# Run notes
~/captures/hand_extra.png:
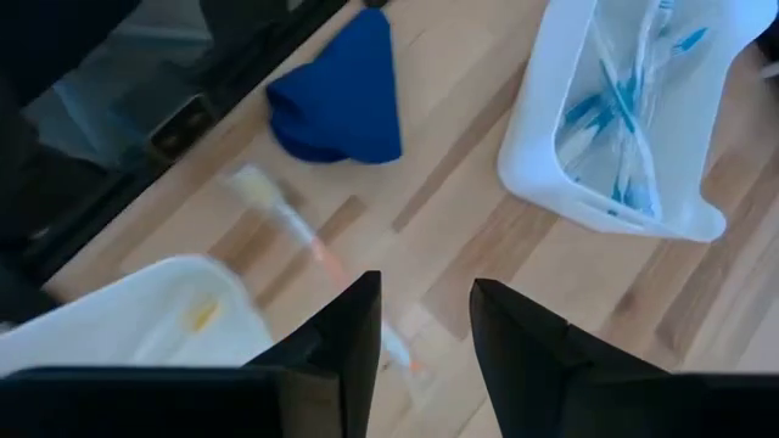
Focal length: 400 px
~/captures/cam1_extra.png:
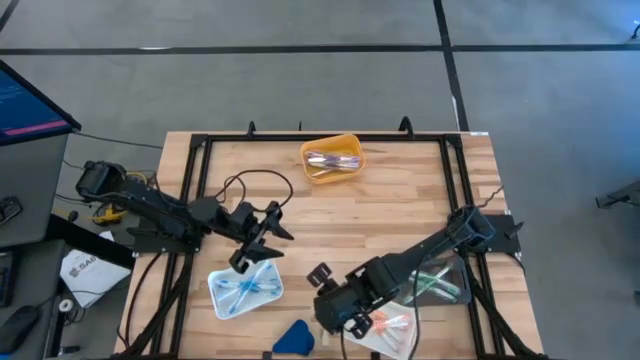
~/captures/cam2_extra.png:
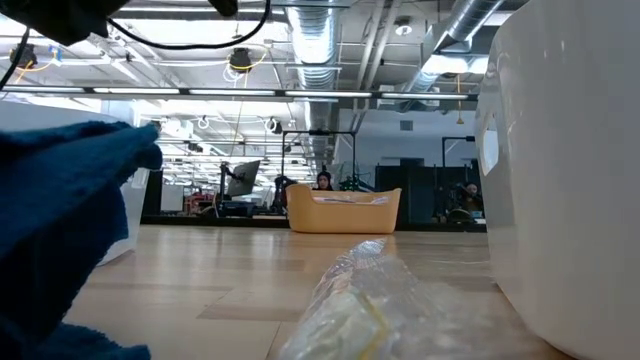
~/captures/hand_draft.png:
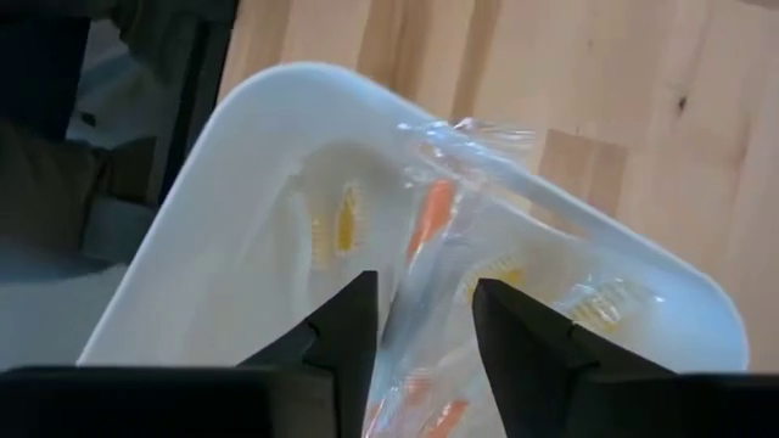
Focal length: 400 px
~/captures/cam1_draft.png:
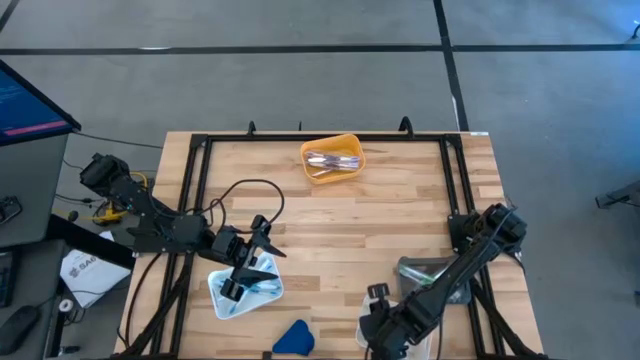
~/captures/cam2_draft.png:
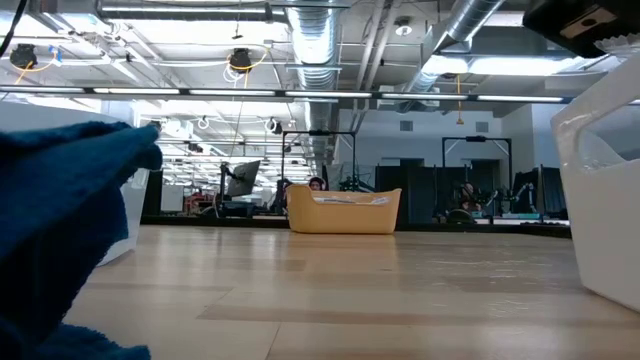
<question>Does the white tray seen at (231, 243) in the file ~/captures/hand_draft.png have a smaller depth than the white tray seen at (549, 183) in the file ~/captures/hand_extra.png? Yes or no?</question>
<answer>Yes</answer>
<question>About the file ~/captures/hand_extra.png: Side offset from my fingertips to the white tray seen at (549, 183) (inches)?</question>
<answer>right: 3.5</answer>
